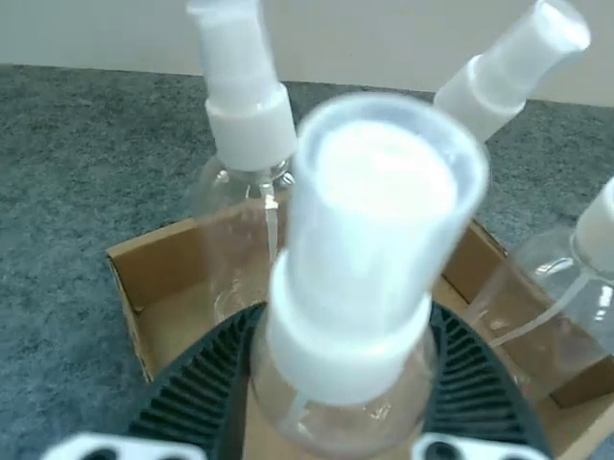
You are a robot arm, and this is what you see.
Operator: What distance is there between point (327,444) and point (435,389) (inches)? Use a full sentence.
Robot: distance from point (327,444) to point (435,389) is roughly 1.2 in
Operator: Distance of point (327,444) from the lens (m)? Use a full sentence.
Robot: Point (327,444) has a depth from the camera of 0.103 m.
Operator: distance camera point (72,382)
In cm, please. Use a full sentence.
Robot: From the lens, point (72,382) is about 17.9 cm away.
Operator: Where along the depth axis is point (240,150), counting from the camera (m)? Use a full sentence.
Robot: Point (240,150) lies at roughly 0.116 m from the camera.
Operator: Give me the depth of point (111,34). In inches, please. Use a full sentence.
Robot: The distance from the camera to point (111,34) is 11.7 in.
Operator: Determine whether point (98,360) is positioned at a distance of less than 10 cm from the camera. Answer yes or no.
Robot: No
